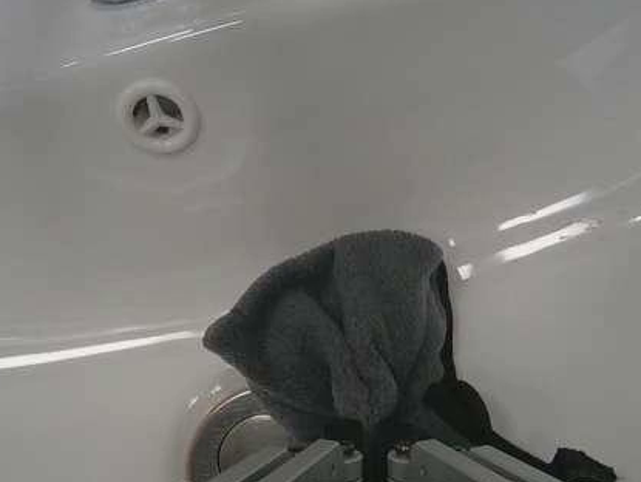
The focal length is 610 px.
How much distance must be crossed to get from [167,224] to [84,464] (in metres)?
0.107

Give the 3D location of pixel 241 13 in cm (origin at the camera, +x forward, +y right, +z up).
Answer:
(20.9, -2.7, 7.7)

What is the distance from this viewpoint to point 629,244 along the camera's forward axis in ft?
0.675

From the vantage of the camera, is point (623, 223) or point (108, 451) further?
point (108, 451)

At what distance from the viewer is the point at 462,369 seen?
22.0cm

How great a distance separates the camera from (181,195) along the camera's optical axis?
0.235 metres

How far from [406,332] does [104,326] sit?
0.454 ft

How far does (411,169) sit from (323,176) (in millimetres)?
33

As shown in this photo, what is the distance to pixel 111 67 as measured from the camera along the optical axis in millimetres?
214

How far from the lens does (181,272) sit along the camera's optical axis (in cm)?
25.2

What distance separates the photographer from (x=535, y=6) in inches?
7.72

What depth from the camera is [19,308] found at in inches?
10.17

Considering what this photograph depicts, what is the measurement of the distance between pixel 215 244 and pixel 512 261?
0.117m

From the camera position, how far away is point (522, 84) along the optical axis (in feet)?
0.672

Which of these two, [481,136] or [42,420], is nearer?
[481,136]

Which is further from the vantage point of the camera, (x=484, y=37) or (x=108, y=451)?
(x=108, y=451)

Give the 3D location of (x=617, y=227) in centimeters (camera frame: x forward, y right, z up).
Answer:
(20.9, 10.5, 0.5)

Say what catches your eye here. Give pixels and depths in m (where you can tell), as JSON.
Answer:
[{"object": "metal drain", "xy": [223, 437], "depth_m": 0.243}, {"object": "towel", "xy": [337, 325]}]
